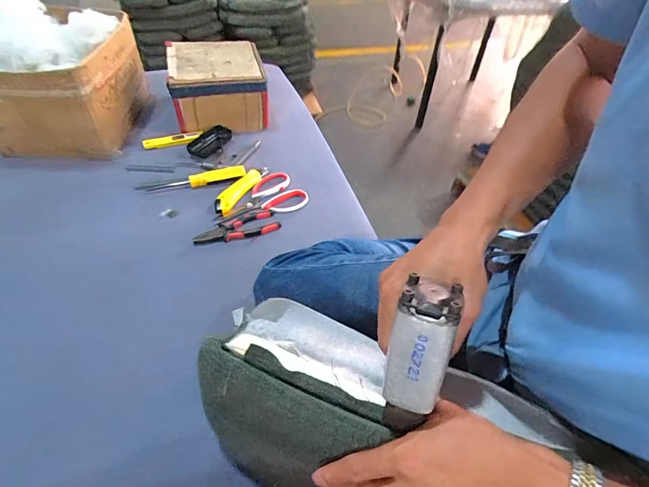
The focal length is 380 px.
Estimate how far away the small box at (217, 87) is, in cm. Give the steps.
Opposite edges: (166, 86), (267, 86)
Actual span across the view ≈ 24.6 cm
Apparent span = 267 - 166 = 101 px
Distance from the camera = focal length · actual span / apparent span = 380 · 24.6 / 101 = 92.6 cm
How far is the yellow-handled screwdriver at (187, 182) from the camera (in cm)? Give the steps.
Opposite edges: (136, 189), (245, 168)
Actual span across the view ≈ 22.7 cm
Apparent span = √((245 - 136)² + (189 - 168)²) = 111 px
Distance from the camera = focal length · actual span / apparent span = 380 · 22.7 / 111 = 77.7 cm
